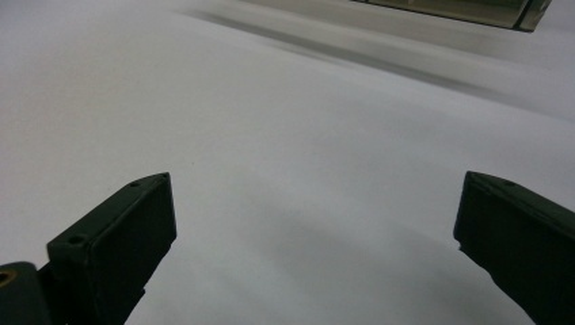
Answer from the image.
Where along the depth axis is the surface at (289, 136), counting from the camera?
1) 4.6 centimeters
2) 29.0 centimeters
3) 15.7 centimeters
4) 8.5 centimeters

3)

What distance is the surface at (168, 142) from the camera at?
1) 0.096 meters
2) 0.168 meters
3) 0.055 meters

2)

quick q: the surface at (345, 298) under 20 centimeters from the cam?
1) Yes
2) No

1)

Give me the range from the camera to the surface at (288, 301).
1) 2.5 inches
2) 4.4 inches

2)

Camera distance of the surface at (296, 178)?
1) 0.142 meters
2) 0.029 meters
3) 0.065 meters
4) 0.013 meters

1)

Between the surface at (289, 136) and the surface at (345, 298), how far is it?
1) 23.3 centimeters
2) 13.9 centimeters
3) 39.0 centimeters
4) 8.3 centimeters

4)

